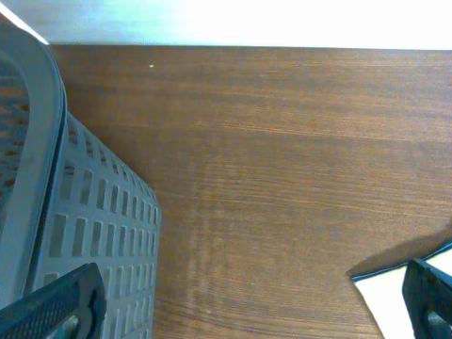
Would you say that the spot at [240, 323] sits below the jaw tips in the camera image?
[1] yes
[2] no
[1] yes
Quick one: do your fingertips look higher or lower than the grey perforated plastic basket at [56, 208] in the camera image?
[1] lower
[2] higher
[1] lower
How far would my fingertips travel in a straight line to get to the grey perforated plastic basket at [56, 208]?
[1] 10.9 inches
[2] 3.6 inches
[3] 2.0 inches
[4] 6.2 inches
[4] 6.2 inches
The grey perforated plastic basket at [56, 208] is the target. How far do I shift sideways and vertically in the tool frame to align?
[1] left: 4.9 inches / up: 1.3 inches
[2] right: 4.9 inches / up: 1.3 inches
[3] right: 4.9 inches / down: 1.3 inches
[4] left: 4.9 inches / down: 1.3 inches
[4] left: 4.9 inches / down: 1.3 inches
